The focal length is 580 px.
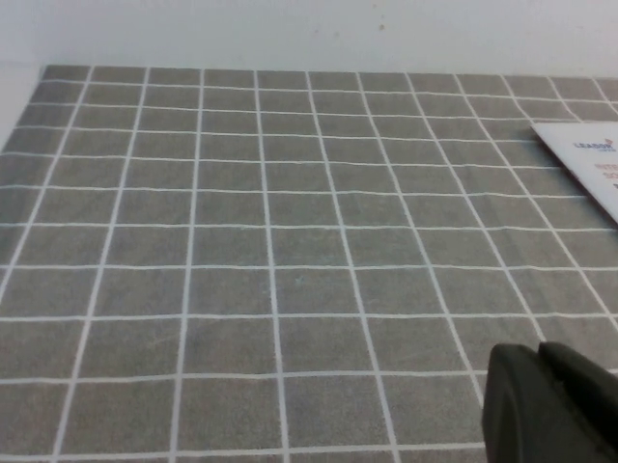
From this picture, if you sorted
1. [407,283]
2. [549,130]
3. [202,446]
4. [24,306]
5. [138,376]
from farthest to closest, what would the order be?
[549,130], [407,283], [24,306], [138,376], [202,446]

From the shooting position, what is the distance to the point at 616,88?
2.062ft

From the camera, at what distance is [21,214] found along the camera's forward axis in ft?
1.250

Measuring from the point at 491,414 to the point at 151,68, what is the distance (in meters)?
0.536

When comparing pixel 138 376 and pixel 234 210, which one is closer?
pixel 138 376

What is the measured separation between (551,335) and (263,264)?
174mm

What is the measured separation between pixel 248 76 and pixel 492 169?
9.99 inches

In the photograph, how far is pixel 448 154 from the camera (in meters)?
0.493

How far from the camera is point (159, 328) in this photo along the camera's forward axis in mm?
315

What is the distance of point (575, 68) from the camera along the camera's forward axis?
0.638 m

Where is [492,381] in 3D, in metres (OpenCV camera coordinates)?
(0.035, 0.027, 0.110)

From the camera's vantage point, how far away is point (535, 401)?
8.7 cm

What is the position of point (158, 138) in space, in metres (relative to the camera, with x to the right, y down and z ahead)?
(-0.118, -0.081, 0.471)

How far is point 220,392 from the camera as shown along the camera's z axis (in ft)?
0.942

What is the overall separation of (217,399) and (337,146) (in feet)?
0.872

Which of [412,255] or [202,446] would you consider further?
[412,255]

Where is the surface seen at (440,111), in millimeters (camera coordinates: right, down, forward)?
(128, -122, 555)

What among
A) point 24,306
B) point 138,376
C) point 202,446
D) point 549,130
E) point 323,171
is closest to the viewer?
point 202,446

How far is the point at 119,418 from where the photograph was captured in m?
0.272

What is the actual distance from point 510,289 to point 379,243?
8.6 cm

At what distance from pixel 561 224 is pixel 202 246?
25.7 cm

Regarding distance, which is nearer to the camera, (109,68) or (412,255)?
(412,255)

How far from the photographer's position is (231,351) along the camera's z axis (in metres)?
0.307
